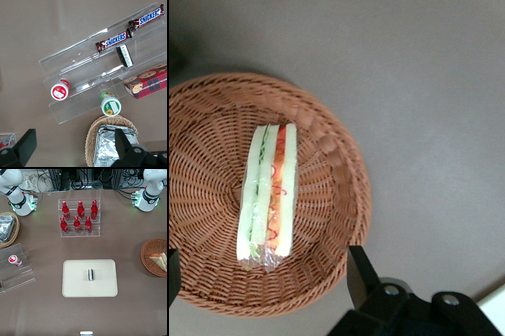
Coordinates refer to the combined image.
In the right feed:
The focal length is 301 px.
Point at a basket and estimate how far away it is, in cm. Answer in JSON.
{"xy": [170, 197], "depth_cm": 38.2}
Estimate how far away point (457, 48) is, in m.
0.340
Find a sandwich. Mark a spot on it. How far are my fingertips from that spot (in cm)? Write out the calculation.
Where the fingertips would meet: at (281, 250), depth ≈ 16.3 cm
Sandwich: at (267, 197), depth ≈ 28.8 cm
Forward = object depth − fingertip depth = 28.8 − 16.3 = 12.5 cm
Right of the fingertips ≈ -2.3 cm
Down from the fingertips ≈ -1.1 cm
Straight-line distance = √(forward² + right² + down²) = √(12.5² + (-2.3)² + (-1.1)²) = 12.8 cm
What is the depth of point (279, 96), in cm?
31.0
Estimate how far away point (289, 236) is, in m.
0.269
